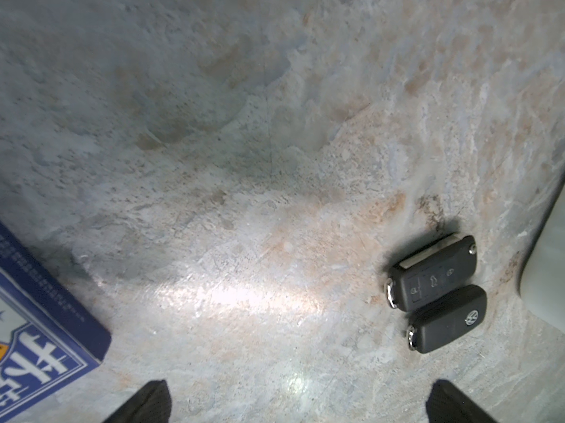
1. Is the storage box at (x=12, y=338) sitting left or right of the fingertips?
left
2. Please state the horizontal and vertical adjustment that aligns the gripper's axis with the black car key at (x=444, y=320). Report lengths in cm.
10.4cm right, 4.3cm down
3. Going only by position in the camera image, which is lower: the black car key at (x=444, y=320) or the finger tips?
the finger tips
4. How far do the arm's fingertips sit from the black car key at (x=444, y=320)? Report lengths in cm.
13.8cm
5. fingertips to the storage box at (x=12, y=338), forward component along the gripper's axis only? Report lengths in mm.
8mm
